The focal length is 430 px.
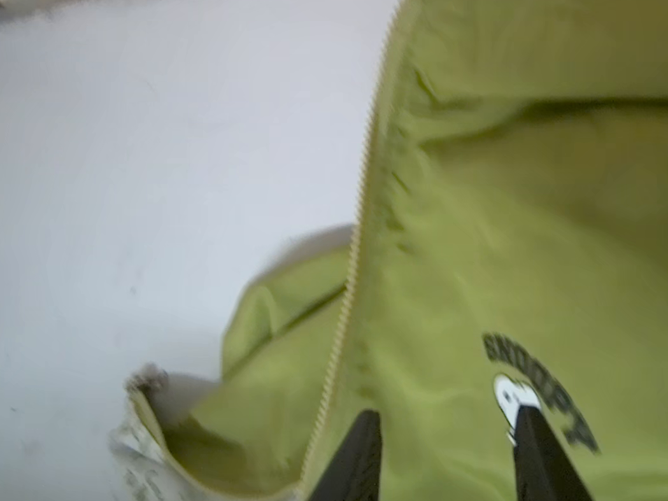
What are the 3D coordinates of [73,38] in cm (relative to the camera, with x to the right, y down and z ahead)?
(-25.9, -20.9, 50.3)

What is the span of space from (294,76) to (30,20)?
1.271 ft

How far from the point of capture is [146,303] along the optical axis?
0.416m

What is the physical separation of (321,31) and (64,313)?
0.343 metres

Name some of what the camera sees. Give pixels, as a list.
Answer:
- chest logo [549, 399]

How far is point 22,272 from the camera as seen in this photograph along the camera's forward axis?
0.522 meters

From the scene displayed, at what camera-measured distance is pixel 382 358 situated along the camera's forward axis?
0.223 m

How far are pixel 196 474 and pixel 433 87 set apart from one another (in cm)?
27.4

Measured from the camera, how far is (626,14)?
0.123 m

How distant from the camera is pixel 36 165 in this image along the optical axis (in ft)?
1.716

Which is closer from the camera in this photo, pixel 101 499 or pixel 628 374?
pixel 628 374

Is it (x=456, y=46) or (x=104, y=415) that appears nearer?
(x=456, y=46)

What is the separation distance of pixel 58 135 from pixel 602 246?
1.741 feet

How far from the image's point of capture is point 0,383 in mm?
529

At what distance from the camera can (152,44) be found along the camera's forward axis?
431 mm

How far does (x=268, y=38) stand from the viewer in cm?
34.9

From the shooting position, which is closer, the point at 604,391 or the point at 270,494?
the point at 604,391

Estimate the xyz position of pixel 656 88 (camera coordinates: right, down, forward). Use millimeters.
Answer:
(108, -50, 118)
